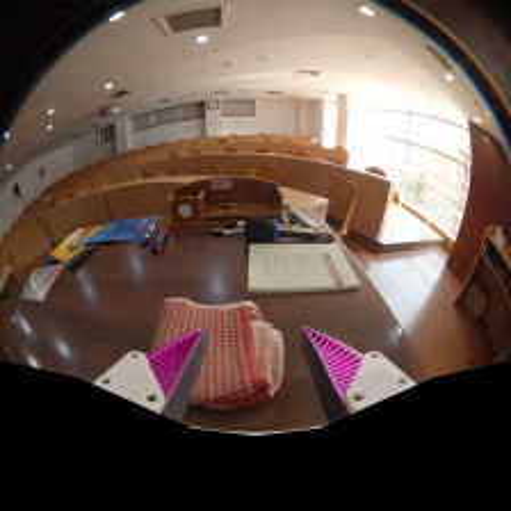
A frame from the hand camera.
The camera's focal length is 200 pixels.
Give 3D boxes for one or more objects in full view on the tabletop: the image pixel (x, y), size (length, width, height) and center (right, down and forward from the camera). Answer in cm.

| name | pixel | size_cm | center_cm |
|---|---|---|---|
| red checkered cloth | [242, 366] | [19.9, 18.4, 8.0] | [-6.0, 13.5, 25.9] |

